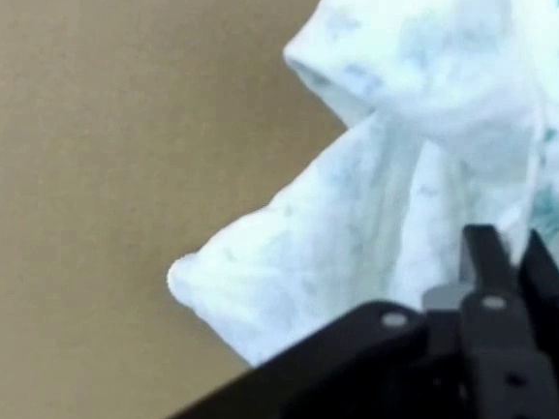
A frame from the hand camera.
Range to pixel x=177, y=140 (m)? approx. 0.237 m
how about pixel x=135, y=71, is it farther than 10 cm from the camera yep
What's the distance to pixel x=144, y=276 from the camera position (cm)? approx. 26.2 cm
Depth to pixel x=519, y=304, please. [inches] approx. 4.8 in
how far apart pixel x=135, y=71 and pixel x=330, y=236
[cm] approx. 8.4 cm
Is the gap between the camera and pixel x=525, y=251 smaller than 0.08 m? nope
